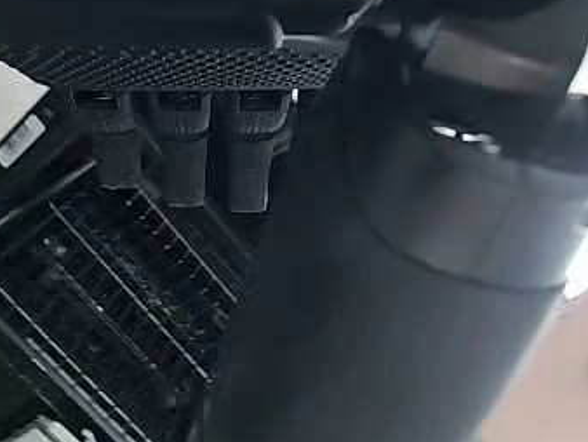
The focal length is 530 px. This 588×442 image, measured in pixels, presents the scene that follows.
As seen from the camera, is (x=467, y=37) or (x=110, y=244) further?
(x=110, y=244)

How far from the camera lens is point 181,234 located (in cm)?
48.5

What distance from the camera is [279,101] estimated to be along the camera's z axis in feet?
0.369

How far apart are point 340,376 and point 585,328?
240 millimetres

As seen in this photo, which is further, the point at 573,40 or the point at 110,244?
the point at 110,244

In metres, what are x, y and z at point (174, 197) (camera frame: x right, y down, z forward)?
(-0.038, -0.008, 0.163)

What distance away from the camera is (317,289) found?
0.067 m

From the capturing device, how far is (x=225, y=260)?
1.627 ft

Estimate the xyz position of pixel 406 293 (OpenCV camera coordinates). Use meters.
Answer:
(0.013, 0.008, 0.063)

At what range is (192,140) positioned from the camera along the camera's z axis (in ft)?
0.465

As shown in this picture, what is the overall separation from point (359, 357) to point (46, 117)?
428mm

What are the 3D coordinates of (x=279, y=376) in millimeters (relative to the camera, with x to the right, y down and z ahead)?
(-2, 21, 74)

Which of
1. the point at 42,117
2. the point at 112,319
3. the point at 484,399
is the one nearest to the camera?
the point at 484,399

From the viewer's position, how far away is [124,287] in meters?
0.520

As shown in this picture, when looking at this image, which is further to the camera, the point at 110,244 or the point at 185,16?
the point at 110,244

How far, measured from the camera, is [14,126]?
1.397ft

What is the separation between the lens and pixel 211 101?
121 mm

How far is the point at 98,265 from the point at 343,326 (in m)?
0.484

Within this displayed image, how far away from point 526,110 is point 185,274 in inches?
18.75

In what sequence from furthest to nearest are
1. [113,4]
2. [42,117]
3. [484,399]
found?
[42,117] > [484,399] > [113,4]

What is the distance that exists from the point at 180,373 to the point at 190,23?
0.554 metres

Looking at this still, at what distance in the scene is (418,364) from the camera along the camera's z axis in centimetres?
6.8
